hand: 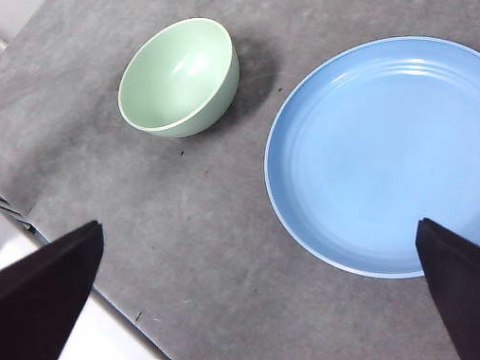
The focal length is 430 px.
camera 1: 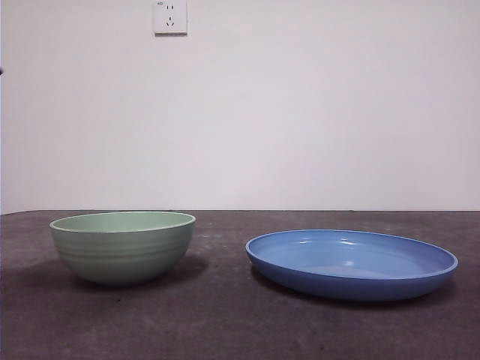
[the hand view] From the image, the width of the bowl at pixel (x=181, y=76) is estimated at 130 mm.
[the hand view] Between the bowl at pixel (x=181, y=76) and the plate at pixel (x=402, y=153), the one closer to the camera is the plate.
